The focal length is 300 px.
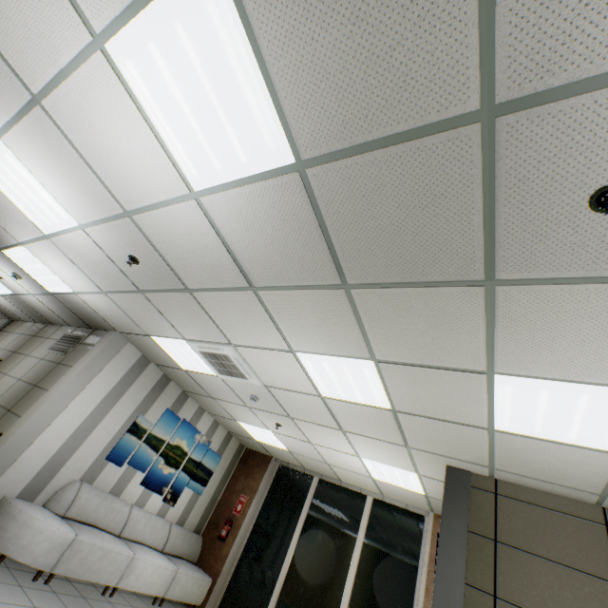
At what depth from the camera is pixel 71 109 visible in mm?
2301

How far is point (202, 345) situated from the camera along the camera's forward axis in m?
4.46

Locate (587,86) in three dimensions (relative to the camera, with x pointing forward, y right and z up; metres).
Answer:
(1.19, 1.11, 0.85)

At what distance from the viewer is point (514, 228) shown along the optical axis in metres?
1.66

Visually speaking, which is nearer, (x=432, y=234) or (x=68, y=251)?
(x=432, y=234)

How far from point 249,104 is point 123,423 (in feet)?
20.4

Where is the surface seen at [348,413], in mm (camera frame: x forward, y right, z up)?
(4266, 620, -1540)

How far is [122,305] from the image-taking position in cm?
472

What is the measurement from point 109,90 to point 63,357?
562 centimetres

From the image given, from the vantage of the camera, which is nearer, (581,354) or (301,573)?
(581,354)

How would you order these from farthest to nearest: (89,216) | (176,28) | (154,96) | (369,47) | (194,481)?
(194,481) > (89,216) > (154,96) > (176,28) > (369,47)

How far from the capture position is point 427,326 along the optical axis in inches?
96.4

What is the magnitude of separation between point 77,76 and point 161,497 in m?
7.40

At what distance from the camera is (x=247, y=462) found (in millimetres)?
8367

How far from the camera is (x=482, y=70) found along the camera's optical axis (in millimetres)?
1279

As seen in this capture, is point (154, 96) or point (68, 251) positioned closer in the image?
point (154, 96)

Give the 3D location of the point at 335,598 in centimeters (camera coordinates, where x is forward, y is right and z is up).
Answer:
(580, 61, -561)

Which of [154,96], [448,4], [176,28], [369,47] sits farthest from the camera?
[154,96]

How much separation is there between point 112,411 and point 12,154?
4.45 m

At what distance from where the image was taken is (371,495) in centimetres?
666

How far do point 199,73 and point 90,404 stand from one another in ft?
18.8

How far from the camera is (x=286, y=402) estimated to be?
4.89 metres

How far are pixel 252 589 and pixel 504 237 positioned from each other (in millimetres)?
8211
